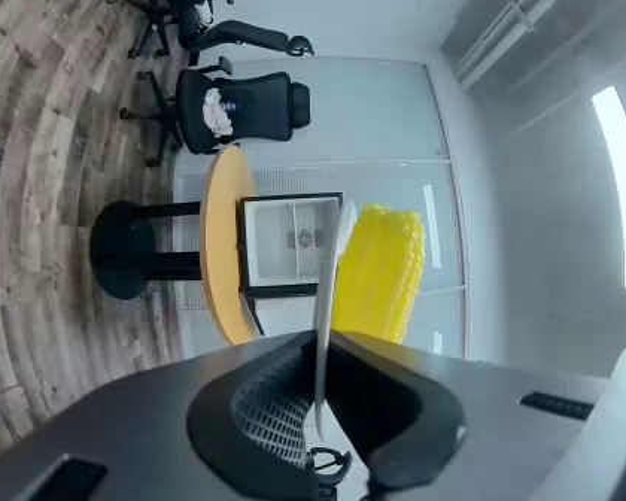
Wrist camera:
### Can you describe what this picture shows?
A sideways view of an office shows a gripper with a long thin white item and a bright yellow object in front of it, with a round table and black chairs behind.

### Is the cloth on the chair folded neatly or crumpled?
It is crumpled.

### How far away from the viewer does the spot at 127,115 sit? Write numbers in words.
Ninety-two centimetres.

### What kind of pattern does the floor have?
It has a wood-grain plank pattern.

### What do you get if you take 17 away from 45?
28

